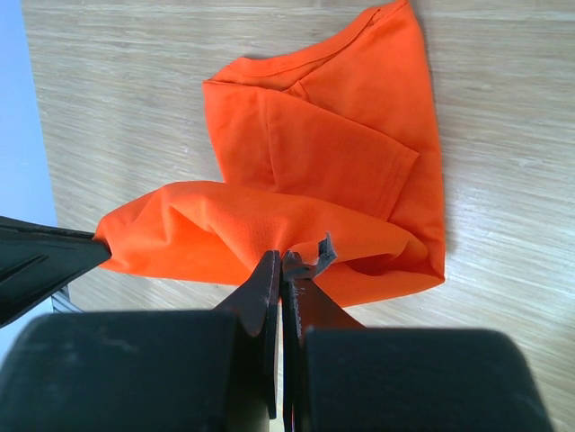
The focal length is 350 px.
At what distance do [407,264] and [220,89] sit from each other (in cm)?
23.8

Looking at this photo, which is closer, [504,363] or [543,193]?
[504,363]

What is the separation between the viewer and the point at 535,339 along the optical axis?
10.73 inches

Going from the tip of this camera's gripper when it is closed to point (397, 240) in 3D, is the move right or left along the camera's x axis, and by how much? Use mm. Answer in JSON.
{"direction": "right", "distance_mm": 77}

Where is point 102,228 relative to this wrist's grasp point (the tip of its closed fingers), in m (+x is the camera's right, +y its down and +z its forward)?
(-0.123, -0.010, 0.087)

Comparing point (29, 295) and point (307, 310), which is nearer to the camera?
point (307, 310)

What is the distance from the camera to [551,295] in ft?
0.85

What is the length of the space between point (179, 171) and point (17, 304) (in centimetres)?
24.0

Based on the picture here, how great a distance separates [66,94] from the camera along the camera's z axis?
1.666 ft

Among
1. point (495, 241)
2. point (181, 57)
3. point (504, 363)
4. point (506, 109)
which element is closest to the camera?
point (504, 363)

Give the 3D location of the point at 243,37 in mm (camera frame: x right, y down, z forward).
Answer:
(-43, -169, 332)

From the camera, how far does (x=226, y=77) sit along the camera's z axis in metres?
0.34

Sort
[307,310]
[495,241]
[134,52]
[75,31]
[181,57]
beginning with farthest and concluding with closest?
[75,31] > [134,52] > [181,57] > [495,241] > [307,310]

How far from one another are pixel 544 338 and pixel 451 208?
123 mm

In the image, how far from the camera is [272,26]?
314 millimetres

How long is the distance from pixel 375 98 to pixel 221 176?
0.19 m

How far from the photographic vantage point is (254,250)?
0.546 feet

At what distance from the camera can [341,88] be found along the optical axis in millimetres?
290

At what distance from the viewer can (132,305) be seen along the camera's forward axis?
1.891 feet

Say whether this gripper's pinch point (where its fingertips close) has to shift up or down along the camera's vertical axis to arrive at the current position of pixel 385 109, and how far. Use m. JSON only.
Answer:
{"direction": "up", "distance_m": 0.102}

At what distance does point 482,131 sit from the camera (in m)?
0.25

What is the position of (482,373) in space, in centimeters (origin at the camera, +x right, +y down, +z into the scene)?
(1.7, 1.4, 3.1)

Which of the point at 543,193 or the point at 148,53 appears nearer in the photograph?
the point at 543,193

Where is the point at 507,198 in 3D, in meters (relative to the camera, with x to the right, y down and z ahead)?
(0.160, -0.013, 0.256)

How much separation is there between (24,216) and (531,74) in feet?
2.57

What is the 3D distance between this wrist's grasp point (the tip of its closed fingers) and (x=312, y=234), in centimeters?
3.3

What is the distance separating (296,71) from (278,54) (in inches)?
1.13
